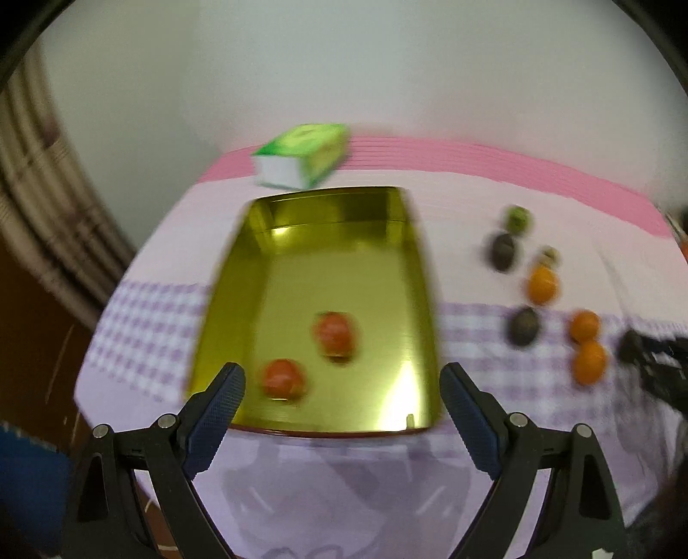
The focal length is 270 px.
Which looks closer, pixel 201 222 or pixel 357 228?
pixel 357 228

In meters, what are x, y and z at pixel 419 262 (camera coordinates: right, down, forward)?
(0.064, -0.024, 0.213)

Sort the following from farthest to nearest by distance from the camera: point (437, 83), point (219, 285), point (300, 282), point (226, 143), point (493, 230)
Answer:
1. point (226, 143)
2. point (437, 83)
3. point (493, 230)
4. point (300, 282)
5. point (219, 285)

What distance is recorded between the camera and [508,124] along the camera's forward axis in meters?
0.373

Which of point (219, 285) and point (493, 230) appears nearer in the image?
point (219, 285)

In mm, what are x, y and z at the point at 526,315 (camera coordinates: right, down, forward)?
(160, 20, 189)

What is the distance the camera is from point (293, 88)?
397 millimetres

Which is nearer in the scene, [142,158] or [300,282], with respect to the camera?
[300,282]

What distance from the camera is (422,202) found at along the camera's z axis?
32.1 centimetres

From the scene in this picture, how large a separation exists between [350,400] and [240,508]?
12.8 cm

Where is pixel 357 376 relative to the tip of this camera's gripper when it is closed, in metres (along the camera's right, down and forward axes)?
(0.013, 0.031, 0.070)

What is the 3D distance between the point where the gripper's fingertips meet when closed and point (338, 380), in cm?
7.8

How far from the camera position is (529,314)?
18.9 centimetres

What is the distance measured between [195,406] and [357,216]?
26.7 cm

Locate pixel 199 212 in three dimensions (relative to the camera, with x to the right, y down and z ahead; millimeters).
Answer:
(-231, -129, 371)

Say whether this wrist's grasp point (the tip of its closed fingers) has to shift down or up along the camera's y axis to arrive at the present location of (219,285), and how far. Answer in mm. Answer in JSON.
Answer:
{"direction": "up", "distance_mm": 41}

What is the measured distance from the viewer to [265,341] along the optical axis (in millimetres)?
226

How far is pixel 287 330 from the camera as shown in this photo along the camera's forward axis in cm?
23.1

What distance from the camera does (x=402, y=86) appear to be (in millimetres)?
371

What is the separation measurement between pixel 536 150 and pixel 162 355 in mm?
728

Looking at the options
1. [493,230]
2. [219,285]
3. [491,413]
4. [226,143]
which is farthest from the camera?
[226,143]

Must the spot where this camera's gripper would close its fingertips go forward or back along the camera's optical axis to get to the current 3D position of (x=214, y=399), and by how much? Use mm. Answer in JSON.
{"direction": "back", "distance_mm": 51}

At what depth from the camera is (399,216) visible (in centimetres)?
28.5

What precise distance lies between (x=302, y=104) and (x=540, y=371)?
0.569 meters

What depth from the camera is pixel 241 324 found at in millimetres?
236

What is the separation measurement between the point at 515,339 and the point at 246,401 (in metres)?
0.233

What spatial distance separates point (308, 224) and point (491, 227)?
22.6 cm
